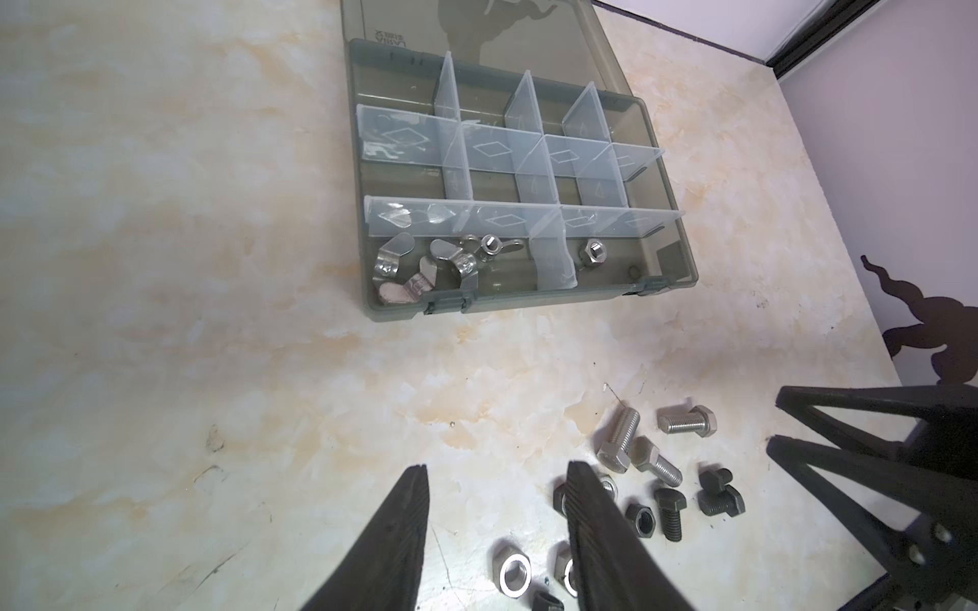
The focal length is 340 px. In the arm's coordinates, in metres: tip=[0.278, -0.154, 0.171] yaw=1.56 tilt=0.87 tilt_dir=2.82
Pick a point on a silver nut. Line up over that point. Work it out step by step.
Silver nut: at (511, 565)
Where the gripper would land: (409, 450)
Gap right in the image ≈ 0.075 m
Gap up in the image ≈ -0.071 m
Image right, in the arm's axes = (cos(yaw), sin(yaw)) = (cos(1.56), sin(1.56)) = (0.011, 1.000)
Image up, in the arm's axes = (-sin(yaw), cos(yaw)) = (-1.000, 0.011)
Move = gap right × image right + gap up × image up = 0.075 × (0.011, 1.000) + (-0.071) × (-1.000, 0.011) = (0.072, 0.074) m
Goal = tip + move = (0.278, -0.154) + (0.072, 0.074) = (0.350, -0.080) m
Distance to move = √(0.072² + 0.074²) = 0.103 m
Lined up before moving (within 0.02 m)? 0.103 ≥ 0.02, so no
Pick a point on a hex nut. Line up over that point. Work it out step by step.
Hex nut: at (640, 516)
Where the gripper would land: (409, 450)
Gap right in the image ≈ 0.192 m
Gap up in the image ≈ -0.052 m
Image right, in the arm's axes = (cos(yaw), sin(yaw)) = (cos(1.56), sin(1.56)) = (0.011, 1.000)
Image up, in the arm's axes = (-sin(yaw), cos(yaw)) = (-1.000, 0.011)
Move = gap right × image right + gap up × image up = 0.192 × (0.011, 1.000) + (-0.052) × (-1.000, 0.011) = (0.054, 0.191) m
Goal = tip + move = (0.278, -0.154) + (0.054, 0.191) = (0.332, 0.037) m
Distance to move = √(0.054² + 0.191²) = 0.198 m
Lined up before moving (within 0.02 m)? 0.198 ≥ 0.02, so no
